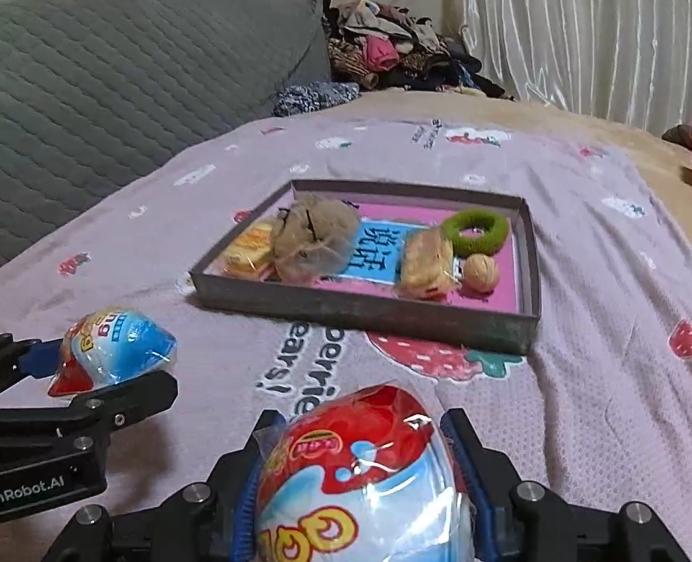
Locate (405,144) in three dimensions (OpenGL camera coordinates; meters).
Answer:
(0.110, 0.261, -0.689)

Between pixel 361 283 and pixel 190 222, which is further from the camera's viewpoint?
pixel 190 222

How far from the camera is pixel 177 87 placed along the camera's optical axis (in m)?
0.86

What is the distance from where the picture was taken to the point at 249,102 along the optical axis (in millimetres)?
1138

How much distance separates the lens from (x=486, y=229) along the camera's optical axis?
410 mm

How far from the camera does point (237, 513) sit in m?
0.07

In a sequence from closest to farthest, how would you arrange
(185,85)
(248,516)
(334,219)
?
(248,516) → (334,219) → (185,85)

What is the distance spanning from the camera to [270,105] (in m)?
1.24

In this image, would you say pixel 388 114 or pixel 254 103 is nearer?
pixel 388 114

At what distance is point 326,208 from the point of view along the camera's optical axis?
0.35 meters

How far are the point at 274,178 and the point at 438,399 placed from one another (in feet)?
1.52

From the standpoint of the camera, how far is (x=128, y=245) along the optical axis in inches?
17.61

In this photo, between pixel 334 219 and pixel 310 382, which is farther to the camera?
pixel 334 219

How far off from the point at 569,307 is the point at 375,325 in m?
0.17

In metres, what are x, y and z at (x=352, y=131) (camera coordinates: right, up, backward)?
(0.012, 0.334, -0.803)

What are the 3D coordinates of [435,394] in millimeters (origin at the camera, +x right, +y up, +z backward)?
(57, -72, -231)

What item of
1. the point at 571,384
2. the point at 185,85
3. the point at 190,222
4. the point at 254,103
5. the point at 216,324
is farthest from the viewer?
the point at 254,103

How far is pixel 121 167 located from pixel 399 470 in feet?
2.98

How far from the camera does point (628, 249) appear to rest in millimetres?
353

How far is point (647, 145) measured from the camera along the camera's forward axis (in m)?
0.90

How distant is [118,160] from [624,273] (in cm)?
94.4

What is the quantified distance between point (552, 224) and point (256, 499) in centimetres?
44.2

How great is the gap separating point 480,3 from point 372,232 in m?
2.44
